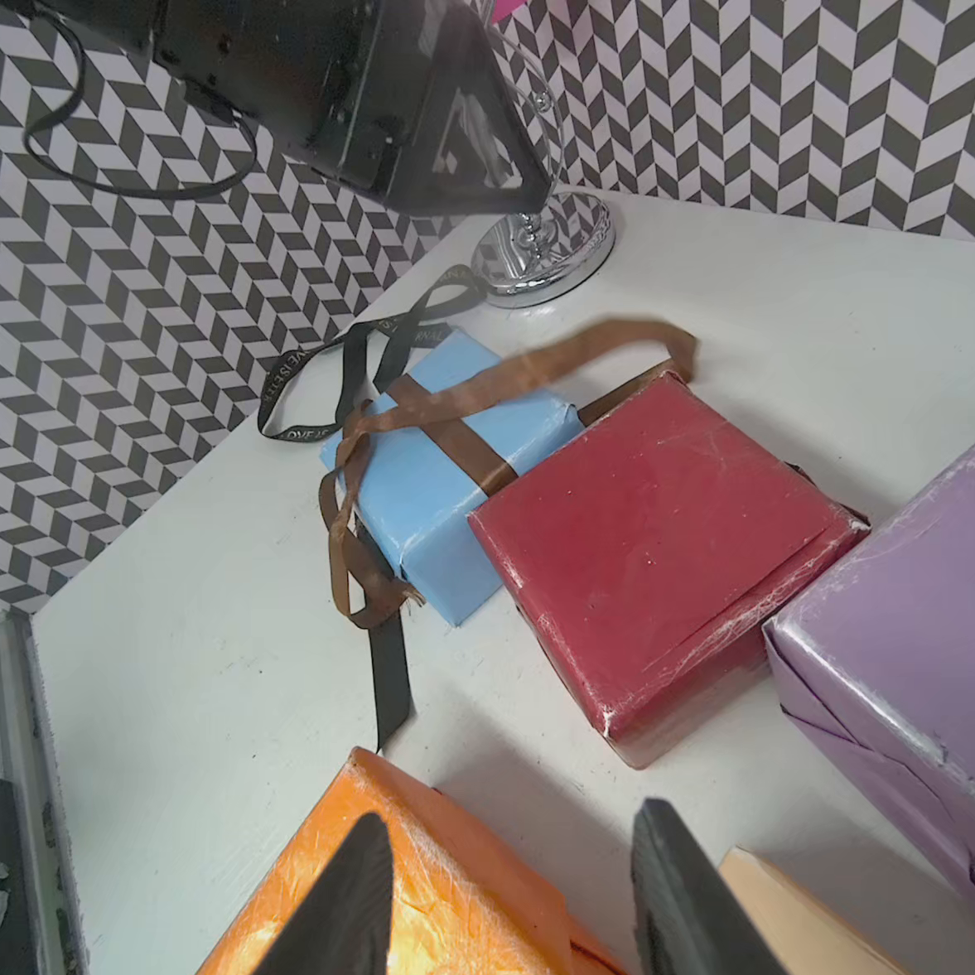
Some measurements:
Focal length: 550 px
hey which is nearer the gripper tips, the brown ribbon located at (539, 367) or the light blue box located at (417, 491)? Answer in a sentence. Answer: The hand is nearer to either the brown ribbon located at (539, 367) or the light blue box located at (417, 491), and that one is the light blue box.
